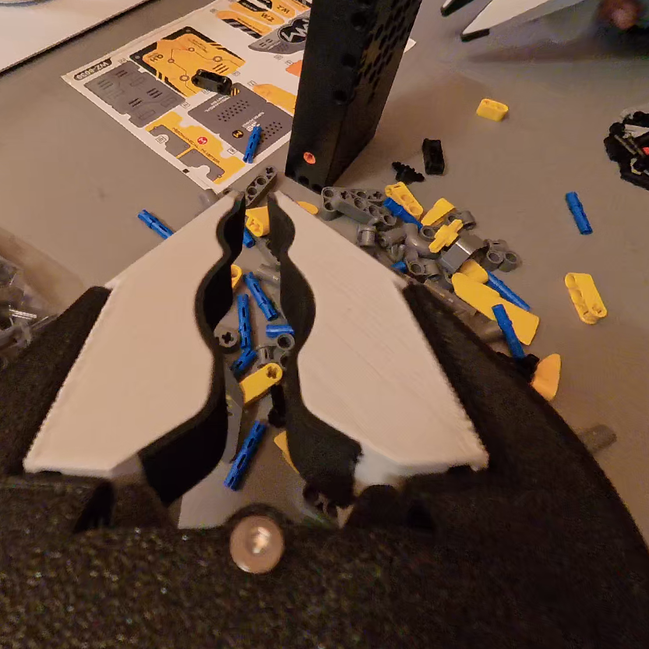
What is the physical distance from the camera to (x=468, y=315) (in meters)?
0.21

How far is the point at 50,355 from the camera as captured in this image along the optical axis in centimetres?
7.6

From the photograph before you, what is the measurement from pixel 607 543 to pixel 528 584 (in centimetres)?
1.5

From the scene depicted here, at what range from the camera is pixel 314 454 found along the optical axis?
0.256 feet

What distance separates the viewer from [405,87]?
28.0 cm

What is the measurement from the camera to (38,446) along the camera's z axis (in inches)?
2.54

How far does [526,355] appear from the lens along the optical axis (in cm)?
21.5

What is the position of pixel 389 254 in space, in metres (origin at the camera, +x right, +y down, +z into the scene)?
(0.028, -0.036, 0.220)

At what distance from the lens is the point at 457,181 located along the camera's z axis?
0.25 m

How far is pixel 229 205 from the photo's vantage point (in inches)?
4.64

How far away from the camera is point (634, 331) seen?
230 millimetres

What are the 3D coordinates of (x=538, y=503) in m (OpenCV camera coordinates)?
(0.026, 0.021, 0.069)

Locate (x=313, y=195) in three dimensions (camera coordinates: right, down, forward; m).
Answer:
(-0.007, -0.069, 0.233)
